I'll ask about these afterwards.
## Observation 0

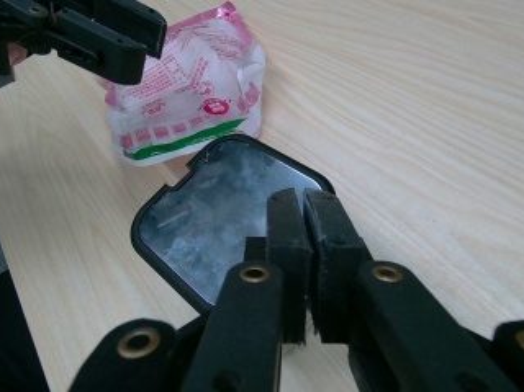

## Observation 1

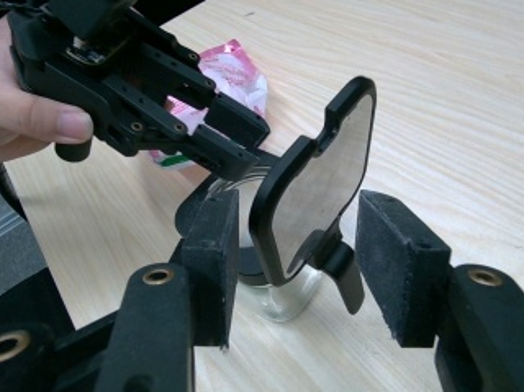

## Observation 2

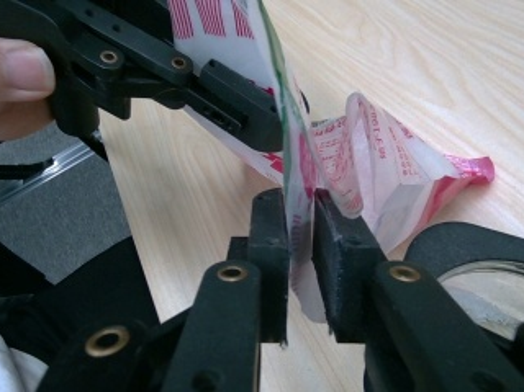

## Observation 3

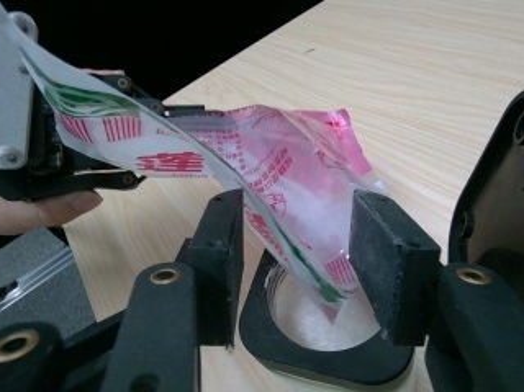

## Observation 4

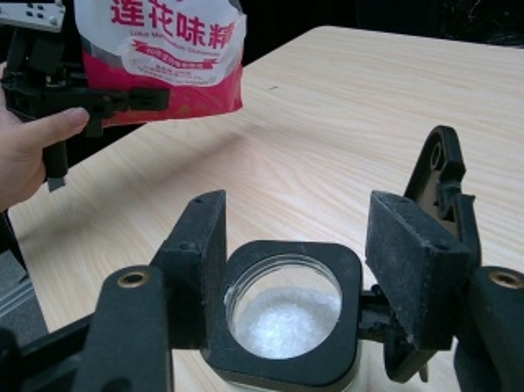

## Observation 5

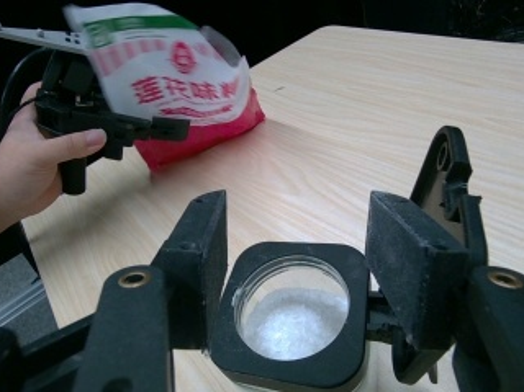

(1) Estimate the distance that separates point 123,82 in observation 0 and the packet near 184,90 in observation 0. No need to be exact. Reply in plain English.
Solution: Measured point to point, point 123,82 in observation 0 and the packet near 184,90 in observation 0 are 127 mm apart.
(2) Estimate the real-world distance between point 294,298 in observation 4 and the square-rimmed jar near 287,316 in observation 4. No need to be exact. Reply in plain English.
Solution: The direct distance between point 294,298 in observation 4 and the square-rimmed jar near 287,316 in observation 4 works out to 13 mm.
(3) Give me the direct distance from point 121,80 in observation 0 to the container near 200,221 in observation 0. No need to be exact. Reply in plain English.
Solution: Going straight from point 121,80 in observation 0 to the container near 200,221 in observation 0 covers 85 mm.
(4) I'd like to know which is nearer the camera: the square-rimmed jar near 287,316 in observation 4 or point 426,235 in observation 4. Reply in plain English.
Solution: Comparing how far the square-rimmed jar near 287,316 in observation 4 and point 426,235 in observation 4 are from the camera, the nearer is point 426,235 in observation 4.
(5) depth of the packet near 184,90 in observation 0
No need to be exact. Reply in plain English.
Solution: The distance from the camera to the packet near 184,90 in observation 0 comes out to 297 mm.
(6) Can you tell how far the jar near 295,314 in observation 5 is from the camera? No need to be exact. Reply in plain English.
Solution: The distance from the camera to the jar near 295,314 in observation 5 comes out to 189 mm.
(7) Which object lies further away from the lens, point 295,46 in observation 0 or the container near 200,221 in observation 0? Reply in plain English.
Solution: Checking point 295,46 in observation 0 against the container near 200,221 in observation 0, the farther from the camera turns out to be point 295,46 in observation 0.
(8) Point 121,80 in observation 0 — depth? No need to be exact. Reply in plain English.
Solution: Looking through the camera, point 121,80 in observation 0 is about 174 mm away.
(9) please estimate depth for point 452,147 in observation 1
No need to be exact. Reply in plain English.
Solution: The range from the camera to point 452,147 in observation 1 is 294 mm.
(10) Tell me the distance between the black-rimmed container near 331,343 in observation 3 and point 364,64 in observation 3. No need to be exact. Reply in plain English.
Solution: The real-world distance between the black-rimmed container near 331,343 in observation 3 and point 364,64 in observation 3 is approximately 358 mm.
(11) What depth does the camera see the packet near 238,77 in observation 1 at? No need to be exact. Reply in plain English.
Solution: Looking through the camera, the packet near 238,77 in observation 1 is about 355 mm away.
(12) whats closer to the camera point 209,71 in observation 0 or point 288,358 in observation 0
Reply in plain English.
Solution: Comparing how far point 209,71 in observation 0 and point 288,358 in observation 0 are from the camera, the nearer is point 288,358 in observation 0.
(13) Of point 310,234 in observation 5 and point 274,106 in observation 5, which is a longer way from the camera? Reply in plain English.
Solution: Between point 310,234 in observation 5 and point 274,106 in observation 5, the object deeper in the scene is point 274,106 in observation 5.
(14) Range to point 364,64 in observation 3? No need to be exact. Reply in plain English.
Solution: The camera sees point 364,64 in observation 3 at a depth of 418 mm.
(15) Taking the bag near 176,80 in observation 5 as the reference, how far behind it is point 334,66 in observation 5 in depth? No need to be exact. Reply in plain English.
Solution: From the viewpoint, point 334,66 in observation 5 is farther than the bag near 176,80 in observation 5 by approximately 189 mm.
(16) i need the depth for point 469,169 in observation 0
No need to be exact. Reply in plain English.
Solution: The range from the camera to point 469,169 in observation 0 is 231 mm.
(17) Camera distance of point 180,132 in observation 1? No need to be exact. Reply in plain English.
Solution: The estimated depth of point 180,132 in observation 1 from the camera is 193 mm.
